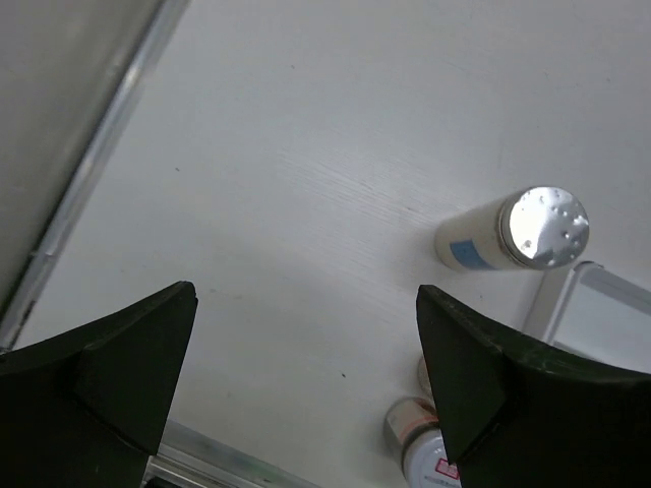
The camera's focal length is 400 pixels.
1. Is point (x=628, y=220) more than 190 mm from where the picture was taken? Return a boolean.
True
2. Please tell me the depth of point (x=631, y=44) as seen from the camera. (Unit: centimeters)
About 44.2 cm from the camera.
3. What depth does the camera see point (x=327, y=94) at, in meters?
Maybe 0.423 m.
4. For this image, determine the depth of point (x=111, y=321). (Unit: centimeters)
Its depth is about 10.3 cm.
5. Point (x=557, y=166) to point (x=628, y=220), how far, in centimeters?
I get 9.6 cm.
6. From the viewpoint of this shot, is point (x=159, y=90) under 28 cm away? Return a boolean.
False
